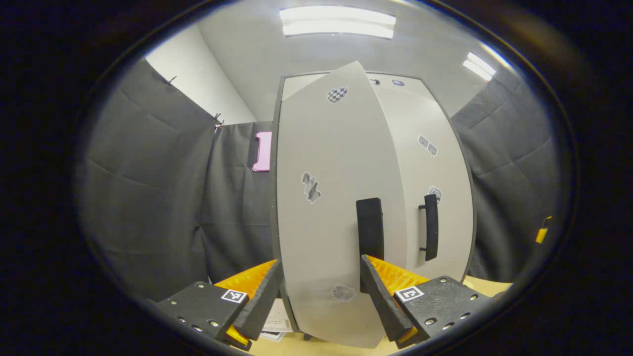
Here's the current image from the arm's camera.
Q1. How far does the spot at pixel [302, 144] lie from the point of view of this shot?
A1. 312 millimetres

Q2. The spot at pixel [210, 260] and the spot at pixel [334, 93]: which is further from the camera?
A2. the spot at pixel [210, 260]

Q3. How far away does the spot at pixel [275, 132] sit from the point where this was shot?
A3. 361 millimetres

Q4. Work out how far the spot at pixel [202, 181] is from the camera's viewpoint.
A4. 783 millimetres

